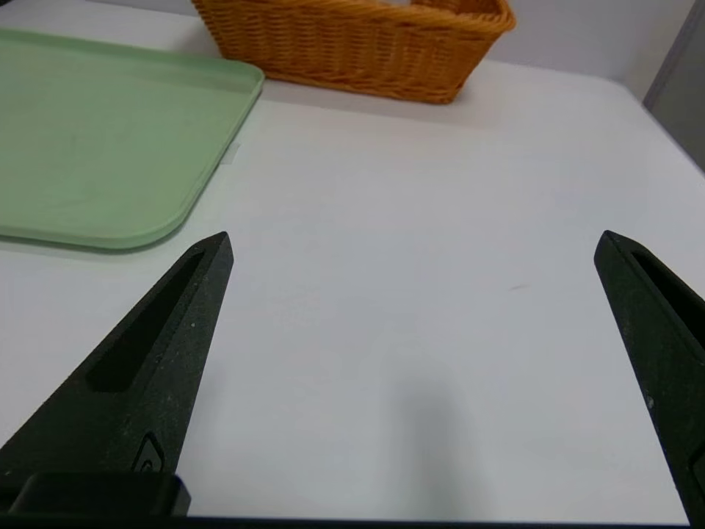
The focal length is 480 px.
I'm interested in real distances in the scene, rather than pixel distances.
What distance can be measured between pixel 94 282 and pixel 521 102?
0.43 m

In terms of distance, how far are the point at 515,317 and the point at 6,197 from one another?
11.70 inches

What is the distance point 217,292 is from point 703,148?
2.566 feet

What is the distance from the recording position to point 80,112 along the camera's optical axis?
367 mm

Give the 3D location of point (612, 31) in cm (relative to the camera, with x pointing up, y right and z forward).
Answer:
(27.2, 30.3, 54.0)

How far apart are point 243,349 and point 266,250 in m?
0.07

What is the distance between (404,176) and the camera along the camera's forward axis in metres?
0.35

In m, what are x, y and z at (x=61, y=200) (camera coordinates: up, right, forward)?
(0.037, -0.171, 0.285)

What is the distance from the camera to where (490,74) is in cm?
53.9

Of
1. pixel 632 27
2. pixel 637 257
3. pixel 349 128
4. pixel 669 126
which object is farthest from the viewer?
pixel 669 126

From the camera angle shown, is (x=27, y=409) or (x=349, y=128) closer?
(x=27, y=409)

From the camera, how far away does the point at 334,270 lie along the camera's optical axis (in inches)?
10.52

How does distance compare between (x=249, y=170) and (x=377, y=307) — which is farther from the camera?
(x=249, y=170)

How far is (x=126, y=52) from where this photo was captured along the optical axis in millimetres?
452

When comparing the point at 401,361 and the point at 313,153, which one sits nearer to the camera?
the point at 401,361

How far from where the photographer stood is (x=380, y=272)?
0.886 ft

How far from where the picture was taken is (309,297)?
0.25 meters

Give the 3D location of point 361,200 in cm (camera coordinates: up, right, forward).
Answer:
(4.3, 0.7, 32.0)

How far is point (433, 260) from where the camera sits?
0.28 meters

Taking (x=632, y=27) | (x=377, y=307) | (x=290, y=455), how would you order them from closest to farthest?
(x=290, y=455), (x=377, y=307), (x=632, y=27)

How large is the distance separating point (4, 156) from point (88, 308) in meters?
0.16

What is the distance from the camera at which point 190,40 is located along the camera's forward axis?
1.675ft

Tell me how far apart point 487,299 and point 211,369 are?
0.15 metres
